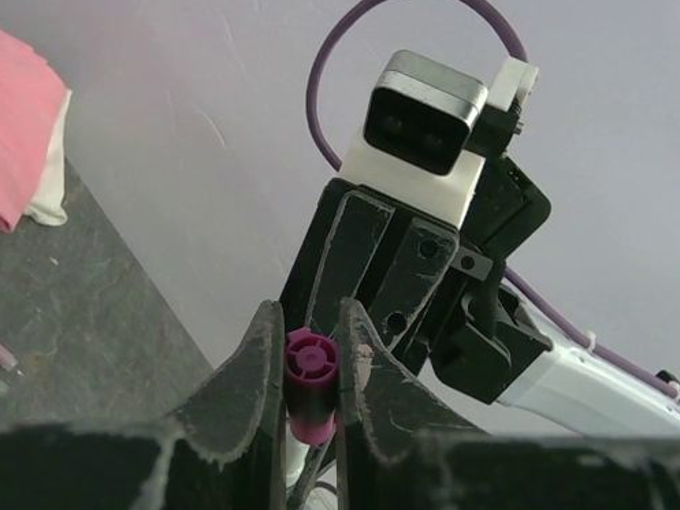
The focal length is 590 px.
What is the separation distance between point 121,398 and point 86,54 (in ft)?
1.365

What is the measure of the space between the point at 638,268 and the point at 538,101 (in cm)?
24.7

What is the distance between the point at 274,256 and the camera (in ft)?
2.502

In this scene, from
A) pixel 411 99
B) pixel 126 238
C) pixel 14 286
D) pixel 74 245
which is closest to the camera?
pixel 411 99

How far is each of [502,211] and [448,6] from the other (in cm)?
44.0

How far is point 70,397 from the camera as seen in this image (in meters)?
0.500

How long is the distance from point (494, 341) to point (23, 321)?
38.6 cm

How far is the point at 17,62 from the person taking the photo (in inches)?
23.41

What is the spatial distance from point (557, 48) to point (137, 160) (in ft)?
1.712

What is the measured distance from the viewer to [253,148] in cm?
72.5

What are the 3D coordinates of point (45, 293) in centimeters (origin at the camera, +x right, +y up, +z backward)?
(-27.2, -3.5, -53.6)

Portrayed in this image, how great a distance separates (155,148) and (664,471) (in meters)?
0.750

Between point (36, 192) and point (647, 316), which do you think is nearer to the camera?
point (36, 192)

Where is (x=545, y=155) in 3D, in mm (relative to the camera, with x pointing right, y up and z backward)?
(246, 120, -714)

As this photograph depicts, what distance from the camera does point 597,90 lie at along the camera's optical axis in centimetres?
69.3

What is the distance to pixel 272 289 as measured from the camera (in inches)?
30.50

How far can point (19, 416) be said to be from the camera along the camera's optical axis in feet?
1.438

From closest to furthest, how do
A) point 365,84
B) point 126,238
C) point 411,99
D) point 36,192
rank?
point 411,99 < point 36,192 < point 365,84 < point 126,238

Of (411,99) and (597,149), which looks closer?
(411,99)

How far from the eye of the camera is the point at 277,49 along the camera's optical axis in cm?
69.3

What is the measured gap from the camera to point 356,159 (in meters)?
0.260

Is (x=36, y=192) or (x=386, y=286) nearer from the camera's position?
(x=386, y=286)

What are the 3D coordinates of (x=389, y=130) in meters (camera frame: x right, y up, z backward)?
(0.020, 0.051, -0.242)
